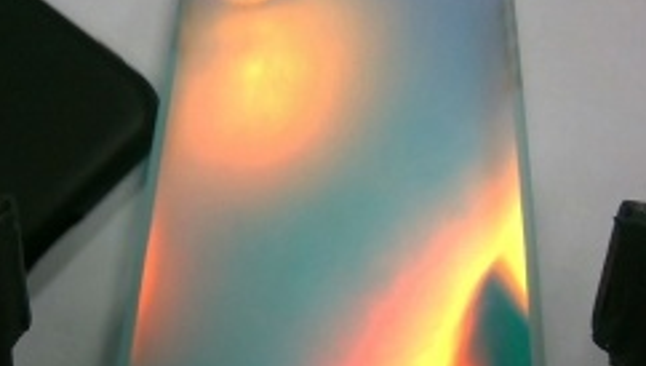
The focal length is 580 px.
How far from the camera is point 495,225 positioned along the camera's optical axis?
12.3 centimetres

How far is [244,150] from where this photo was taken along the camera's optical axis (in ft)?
0.406

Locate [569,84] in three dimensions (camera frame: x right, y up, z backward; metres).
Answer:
(0.056, 0.023, -0.141)

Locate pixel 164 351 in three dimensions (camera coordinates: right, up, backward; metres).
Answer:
(-0.030, -0.032, -0.107)

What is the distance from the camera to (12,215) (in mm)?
76

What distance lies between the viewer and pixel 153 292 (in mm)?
110

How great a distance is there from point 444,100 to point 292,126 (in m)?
0.035

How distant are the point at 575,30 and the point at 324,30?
2.38 inches

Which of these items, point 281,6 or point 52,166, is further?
point 281,6

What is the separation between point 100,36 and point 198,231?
0.055m

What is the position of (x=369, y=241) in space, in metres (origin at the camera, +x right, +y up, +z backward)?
(0.009, -0.012, -0.119)

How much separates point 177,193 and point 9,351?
4.9 centimetres

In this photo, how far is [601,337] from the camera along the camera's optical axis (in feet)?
0.293

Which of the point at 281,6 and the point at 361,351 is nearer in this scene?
the point at 361,351

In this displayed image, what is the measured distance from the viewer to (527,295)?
0.118 metres

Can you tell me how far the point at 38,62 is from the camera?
0.392ft

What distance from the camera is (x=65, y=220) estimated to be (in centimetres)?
11.1

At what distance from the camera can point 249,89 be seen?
0.129 m

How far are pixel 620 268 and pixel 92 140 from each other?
9.5 centimetres

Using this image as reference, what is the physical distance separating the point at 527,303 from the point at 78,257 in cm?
9.0
